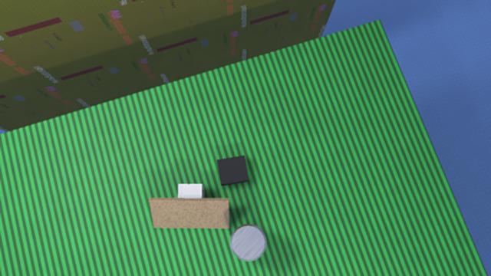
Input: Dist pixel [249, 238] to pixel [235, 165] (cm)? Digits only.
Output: 18.0
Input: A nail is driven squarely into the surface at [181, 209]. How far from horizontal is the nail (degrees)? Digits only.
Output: 42
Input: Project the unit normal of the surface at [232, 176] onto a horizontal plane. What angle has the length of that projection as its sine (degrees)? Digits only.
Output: 0
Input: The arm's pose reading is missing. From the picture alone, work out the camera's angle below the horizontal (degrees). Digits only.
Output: 78
